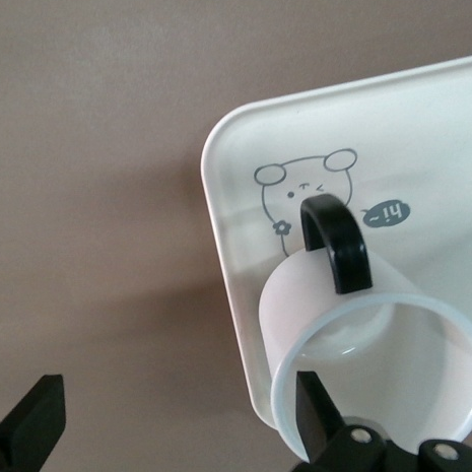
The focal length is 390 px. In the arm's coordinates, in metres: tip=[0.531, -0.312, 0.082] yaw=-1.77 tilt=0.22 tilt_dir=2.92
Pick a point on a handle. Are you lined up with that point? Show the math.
Handle: at (329, 223)
Spot straight below the gripper: (191, 289)
Gap right in the picture ≈ 0.063 m
Gap up in the picture ≈ 0.061 m
Picture right, in the arm's axes = (cos(yaw), sin(yaw)) = (cos(-1.77), sin(-1.77)) = (-0.198, -0.980)
Picture up, in the arm's axes = (-sin(yaw), cos(yaw)) = (0.980, -0.198)
Move = gap right × picture right + gap up × picture up = 0.063 × (-0.198, -0.980) + 0.061 × (0.980, -0.198) = (0.047, -0.074) m
Goal = tip + move = (0.531, -0.312) + (0.047, -0.074) = (0.578, -0.386) m
Distance to move = √(0.047² + (-0.074)²) = 0.088 m
Lined up (within 0.02 m)? 0.088 ≥ 0.02, so no
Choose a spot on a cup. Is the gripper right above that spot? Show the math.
Cup: at (401, 362)
Spot straight below the gripper: (191, 289)
Gap right in the picture ≈ 0.122 m
Gap up in the picture ≈ -0.034 m
Picture right, in the arm's axes = (cos(yaw), sin(yaw)) = (cos(-1.77), sin(-1.77)) = (-0.198, -0.980)
Picture up, in the arm's axes = (-sin(yaw), cos(yaw)) = (0.980, -0.198)
Move = gap right × picture right + gap up × picture up = 0.122 × (-0.198, -0.980) + (-0.034) × (0.980, -0.198) = (-0.057, -0.113) m
Goal = tip + move = (0.531, -0.312) + (-0.057, -0.113) = (0.474, -0.425) m
Distance to move = √((-0.057)² + (-0.113)²) = 0.127 m
Lined up (within 0.02 m)? 0.127 ≥ 0.02, so no
